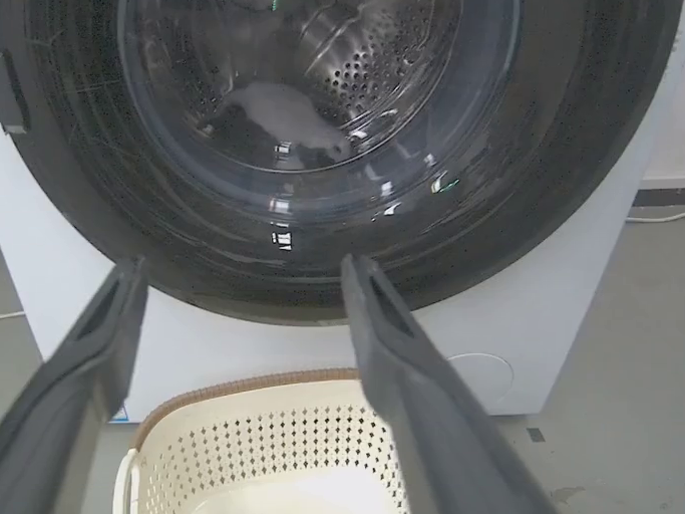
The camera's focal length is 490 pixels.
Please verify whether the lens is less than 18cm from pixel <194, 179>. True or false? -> False.
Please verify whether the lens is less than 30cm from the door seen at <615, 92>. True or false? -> False.
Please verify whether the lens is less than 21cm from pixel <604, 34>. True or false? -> False.
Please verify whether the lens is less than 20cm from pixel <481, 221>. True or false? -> False.
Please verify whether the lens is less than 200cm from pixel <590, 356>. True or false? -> True.
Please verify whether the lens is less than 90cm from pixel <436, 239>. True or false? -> True.
